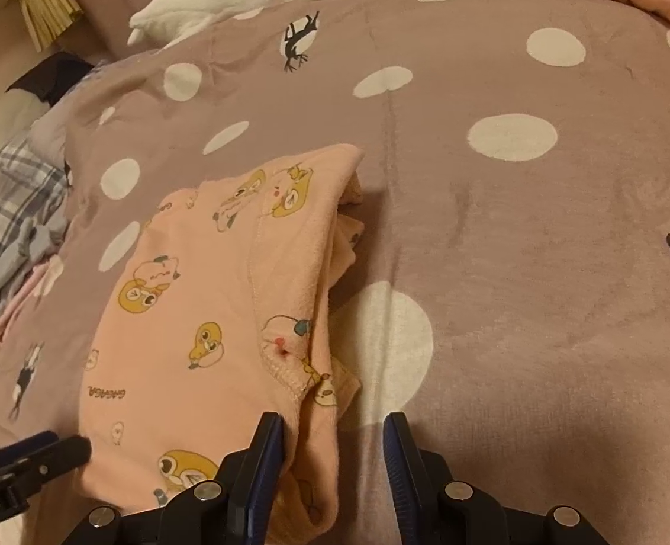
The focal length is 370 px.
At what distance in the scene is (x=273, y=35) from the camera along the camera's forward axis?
465 millimetres

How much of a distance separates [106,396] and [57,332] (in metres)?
0.205

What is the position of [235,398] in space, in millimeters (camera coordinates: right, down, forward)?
(-42, 52, 144)

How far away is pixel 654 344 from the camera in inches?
4.07

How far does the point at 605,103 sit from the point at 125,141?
1.989 feet

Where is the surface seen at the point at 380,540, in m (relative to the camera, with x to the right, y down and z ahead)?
(0.016, 0.090, 0.099)

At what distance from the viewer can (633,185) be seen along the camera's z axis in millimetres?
151

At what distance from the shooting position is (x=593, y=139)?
0.607 ft

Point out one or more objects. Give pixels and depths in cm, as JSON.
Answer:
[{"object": "garment", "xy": [221, 303], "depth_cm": 17.9}]

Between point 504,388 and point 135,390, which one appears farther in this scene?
point 135,390

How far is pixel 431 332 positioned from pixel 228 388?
90 mm

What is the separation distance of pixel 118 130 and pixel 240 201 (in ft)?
1.474

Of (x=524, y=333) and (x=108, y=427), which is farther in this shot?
(x=108, y=427)

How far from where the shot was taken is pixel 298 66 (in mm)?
442

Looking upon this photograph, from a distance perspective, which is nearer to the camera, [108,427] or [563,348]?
[563,348]

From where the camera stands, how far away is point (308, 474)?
11.0cm

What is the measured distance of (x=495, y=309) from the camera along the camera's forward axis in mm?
144

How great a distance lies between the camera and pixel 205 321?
0.585ft
